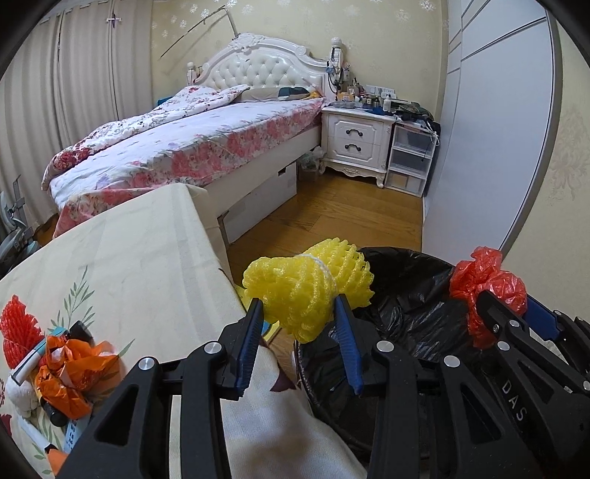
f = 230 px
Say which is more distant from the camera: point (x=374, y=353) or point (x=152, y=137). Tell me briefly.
Probably point (x=152, y=137).
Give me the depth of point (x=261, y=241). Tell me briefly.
118.5 centimetres from the camera.
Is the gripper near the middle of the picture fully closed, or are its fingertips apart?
It is partly open, with its fingertips apart.
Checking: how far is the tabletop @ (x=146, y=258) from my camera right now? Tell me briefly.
Roughly 20.2 centimetres.
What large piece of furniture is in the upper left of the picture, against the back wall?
a bed
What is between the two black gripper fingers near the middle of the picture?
yellow foam netting
